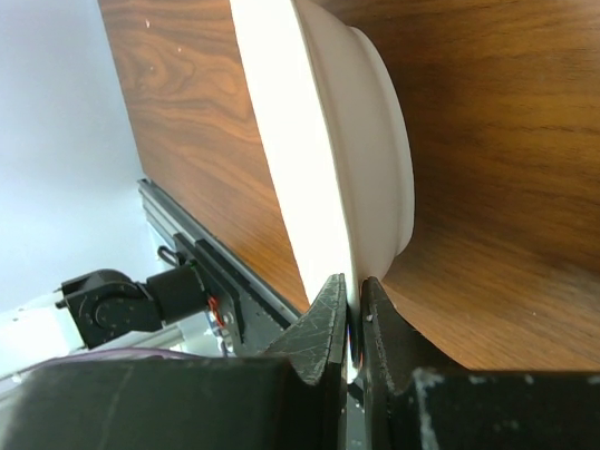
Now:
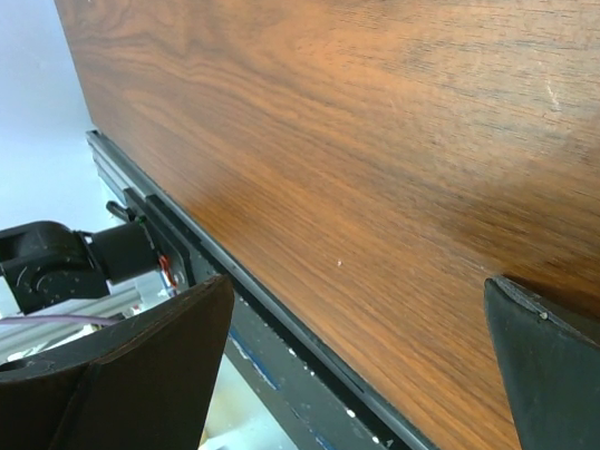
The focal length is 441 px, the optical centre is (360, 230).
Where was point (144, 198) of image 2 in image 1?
[194, 243]
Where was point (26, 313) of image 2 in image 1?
[90, 348]
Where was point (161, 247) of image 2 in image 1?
[210, 289]
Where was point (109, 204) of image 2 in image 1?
[160, 249]
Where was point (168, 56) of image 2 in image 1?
[229, 119]
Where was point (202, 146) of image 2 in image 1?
[258, 198]
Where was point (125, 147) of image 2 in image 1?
[176, 196]
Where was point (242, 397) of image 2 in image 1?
hidden
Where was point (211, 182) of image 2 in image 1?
[266, 230]
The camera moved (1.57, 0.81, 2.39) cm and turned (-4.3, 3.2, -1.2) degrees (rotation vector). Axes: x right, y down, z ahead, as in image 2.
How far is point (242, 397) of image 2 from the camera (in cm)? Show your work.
Match in image 1: hidden, so can't triangulate
Depth by eye: about 46.6 cm
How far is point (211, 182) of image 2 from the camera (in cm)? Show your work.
Match in image 1: (266, 230)
Lens distortion: small
Corrected for the turn = (266, 230) rotated by (4.3, -3.2, 1.2) degrees = (240, 194)
Parallax in x = 240 - 211 = 29 px
Pixels from centre = 240 - 360 = -120 px
Depth = (focal length * move right - pixels from centre * move ahead) / parallax = (441 * 1.57 - (-120) * 2.39) / 29 = (692.37 - (-286.8)) / 29 = 979.17 / 29 = 33.8 cm
